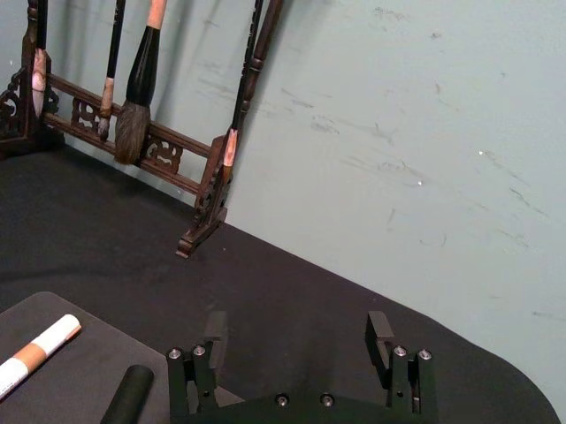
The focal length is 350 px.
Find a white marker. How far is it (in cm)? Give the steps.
Location: (22, 364)
Edges: (26, 345), (41, 363)
Size in the image = sqrt((41 - 26)**2 + (363 - 345)**2) = 23 px
Physical size ~ 1.5 cm
Distance from the camera = focal length * physical size / size in the image = 350 * 1.5 / 23 = 22.8 cm
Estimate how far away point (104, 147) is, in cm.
39.4
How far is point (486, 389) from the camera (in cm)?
34.5
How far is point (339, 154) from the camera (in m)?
0.382
